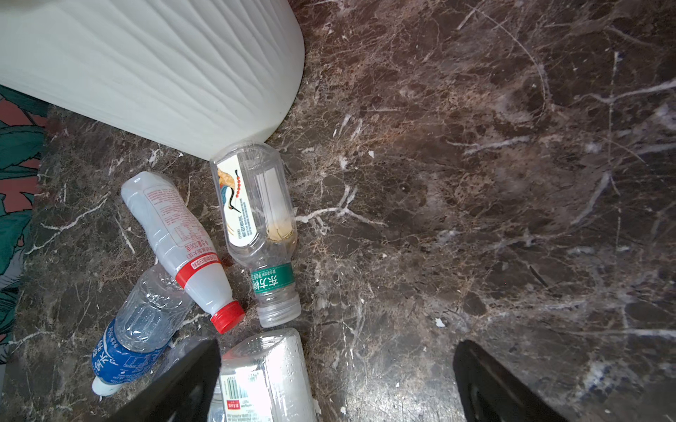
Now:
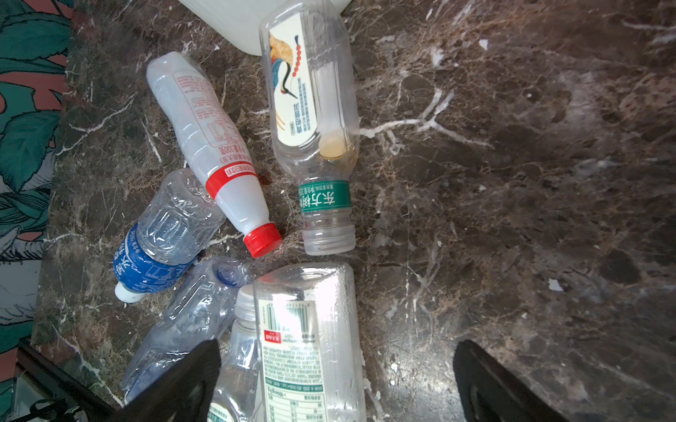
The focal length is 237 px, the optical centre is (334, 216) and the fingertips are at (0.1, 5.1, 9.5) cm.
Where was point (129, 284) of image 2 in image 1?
[107, 378]
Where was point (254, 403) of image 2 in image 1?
out of view
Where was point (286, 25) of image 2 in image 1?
[228, 162]
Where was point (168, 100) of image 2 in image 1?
[140, 211]
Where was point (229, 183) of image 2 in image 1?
[195, 274]
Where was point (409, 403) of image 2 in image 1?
out of view
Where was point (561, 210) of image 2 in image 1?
[434, 267]
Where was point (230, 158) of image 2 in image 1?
[195, 253]
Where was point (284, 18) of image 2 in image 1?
[227, 157]
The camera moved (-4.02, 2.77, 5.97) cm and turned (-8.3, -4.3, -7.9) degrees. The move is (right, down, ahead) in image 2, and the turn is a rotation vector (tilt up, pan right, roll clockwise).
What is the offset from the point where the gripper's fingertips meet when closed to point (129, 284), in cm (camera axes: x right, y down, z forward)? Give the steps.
Match in image 1: (107, 378)
Lens distortion: small, but non-square pixels can throw off triangulation
Depth by eye: about 23.4 cm
Right of the camera: about -20.3 cm
Down from the camera: about 6.2 cm
From the fingertips = (right, down, depth) - fingertips = (-20.3, 6.2, 23.4) - (0.1, 5.1, 9.5) = (-20.4, 1.1, 13.9) cm
Between the fingers? no
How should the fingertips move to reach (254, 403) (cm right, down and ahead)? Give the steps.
Match in image 1: out of view, so can't triangulate
Depth by eye: about 16.9 cm
Right of the camera: about -5.7 cm
Down from the camera: about 12.4 cm
From the fingertips = (right, down, depth) - fingertips = (-5.7, 12.4, 16.9) - (0.1, 5.1, 9.5) = (-5.8, 7.3, 7.4) cm
Between the fingers? no
